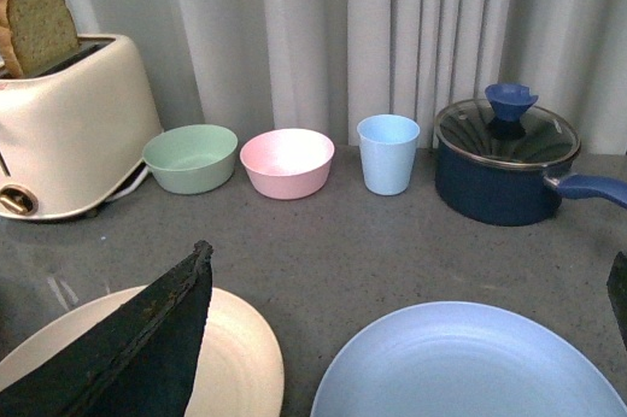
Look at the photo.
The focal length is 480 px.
fingertip offset to the cream plate @ x=247, y=357: Left: 102 millimeters, down: 255 millimeters and forward: 171 millimeters
fingertip offset to the blue plate @ x=469, y=375: Right: 73 millimeters, down: 270 millimeters and forward: 166 millimeters
camera range to the lidded navy pot @ x=505, y=170: 514 millimeters
